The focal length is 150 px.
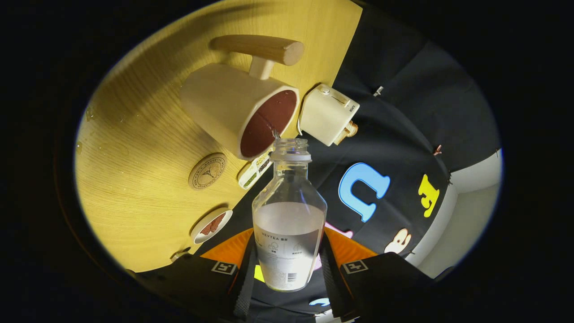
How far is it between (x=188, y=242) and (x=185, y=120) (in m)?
0.453

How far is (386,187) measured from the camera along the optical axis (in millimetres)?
731

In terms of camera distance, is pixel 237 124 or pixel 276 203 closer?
pixel 237 124

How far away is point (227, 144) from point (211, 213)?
0.335 meters

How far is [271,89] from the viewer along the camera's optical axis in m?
0.071

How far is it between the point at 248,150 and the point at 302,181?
0.049 m

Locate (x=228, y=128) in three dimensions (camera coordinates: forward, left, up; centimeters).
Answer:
(7.5, 3.6, 2.5)

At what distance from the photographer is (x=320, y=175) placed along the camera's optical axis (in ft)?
2.404

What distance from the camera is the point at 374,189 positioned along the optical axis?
726 millimetres

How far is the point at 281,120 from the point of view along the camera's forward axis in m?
0.132

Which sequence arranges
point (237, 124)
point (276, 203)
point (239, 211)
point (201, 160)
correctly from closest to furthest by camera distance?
point (237, 124), point (276, 203), point (201, 160), point (239, 211)

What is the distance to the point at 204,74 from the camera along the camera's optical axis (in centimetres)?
7.9

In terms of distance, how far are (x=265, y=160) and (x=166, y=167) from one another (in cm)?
30.0

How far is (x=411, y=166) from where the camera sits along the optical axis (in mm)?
768

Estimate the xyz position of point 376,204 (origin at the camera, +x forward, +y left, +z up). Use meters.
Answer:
(0.706, -0.484, -0.240)

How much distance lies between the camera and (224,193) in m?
0.347

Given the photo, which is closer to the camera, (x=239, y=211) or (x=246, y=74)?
(x=246, y=74)

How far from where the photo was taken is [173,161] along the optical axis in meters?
0.138

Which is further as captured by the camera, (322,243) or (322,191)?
(322,191)

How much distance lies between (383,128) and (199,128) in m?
1.020

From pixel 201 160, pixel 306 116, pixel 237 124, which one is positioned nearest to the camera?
pixel 237 124

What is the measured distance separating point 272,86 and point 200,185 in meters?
0.217

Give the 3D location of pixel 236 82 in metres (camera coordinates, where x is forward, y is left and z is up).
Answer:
(0.072, 0.034, 0.060)
